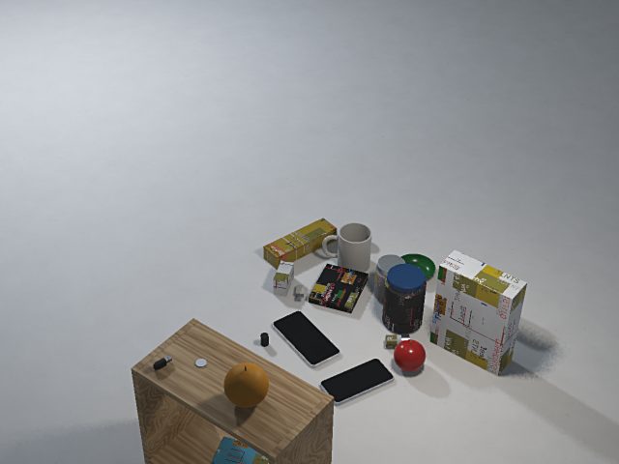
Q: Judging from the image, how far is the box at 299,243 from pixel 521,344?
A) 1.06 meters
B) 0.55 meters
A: B)
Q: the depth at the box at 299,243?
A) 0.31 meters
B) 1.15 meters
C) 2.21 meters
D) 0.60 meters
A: C)
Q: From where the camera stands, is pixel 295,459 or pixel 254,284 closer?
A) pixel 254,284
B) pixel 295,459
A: B)
